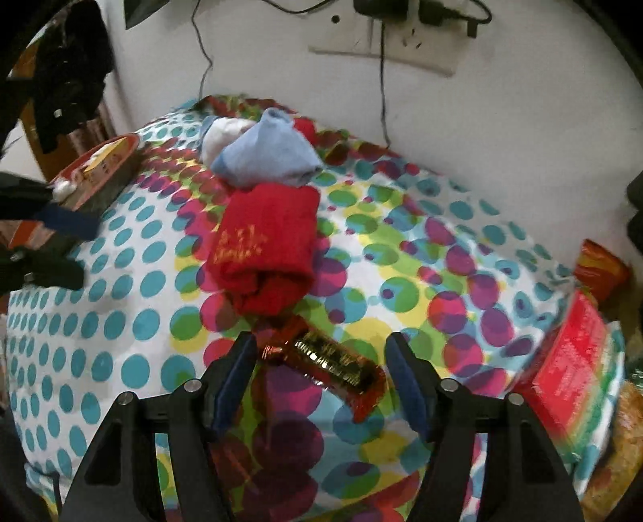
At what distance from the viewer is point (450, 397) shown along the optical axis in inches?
2.57

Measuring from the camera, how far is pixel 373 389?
0.330 feet

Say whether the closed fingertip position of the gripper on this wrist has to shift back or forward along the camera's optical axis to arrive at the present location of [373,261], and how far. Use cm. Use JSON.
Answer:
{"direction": "forward", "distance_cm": 3.3}

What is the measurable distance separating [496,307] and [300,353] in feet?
0.446

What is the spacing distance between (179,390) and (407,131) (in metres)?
0.278

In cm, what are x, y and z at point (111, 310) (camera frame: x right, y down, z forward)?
(-16.3, 3.0, 13.9)

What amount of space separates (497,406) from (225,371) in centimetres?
10.0

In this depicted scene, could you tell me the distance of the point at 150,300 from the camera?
146mm

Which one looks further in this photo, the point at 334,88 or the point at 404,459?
the point at 334,88

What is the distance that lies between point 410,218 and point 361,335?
104mm

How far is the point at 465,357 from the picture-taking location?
123 mm

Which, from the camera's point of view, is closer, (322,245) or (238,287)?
(238,287)

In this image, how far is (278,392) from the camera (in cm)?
11.5

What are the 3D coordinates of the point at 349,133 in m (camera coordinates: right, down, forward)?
(0.034, -0.169, 0.267)

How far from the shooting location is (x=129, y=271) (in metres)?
0.162

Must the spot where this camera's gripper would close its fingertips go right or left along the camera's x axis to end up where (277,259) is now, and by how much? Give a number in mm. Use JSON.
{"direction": "left", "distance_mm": 22}

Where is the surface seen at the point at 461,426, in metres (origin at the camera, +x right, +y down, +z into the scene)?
(0.041, 0.045, 0.052)

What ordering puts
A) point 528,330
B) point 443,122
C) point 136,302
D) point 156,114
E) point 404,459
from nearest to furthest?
point 404,459
point 528,330
point 136,302
point 443,122
point 156,114

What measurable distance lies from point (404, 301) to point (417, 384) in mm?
75

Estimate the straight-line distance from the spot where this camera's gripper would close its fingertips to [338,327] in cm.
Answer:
1.3

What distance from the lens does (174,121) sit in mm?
333

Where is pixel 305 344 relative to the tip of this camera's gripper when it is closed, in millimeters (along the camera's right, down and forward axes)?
(-8, -2, -17)

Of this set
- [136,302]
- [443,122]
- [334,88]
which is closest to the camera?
[136,302]

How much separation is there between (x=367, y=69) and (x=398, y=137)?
84mm

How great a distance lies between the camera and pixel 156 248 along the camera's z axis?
176mm

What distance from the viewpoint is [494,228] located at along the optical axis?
18.7 centimetres

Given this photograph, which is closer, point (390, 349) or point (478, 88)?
point (390, 349)
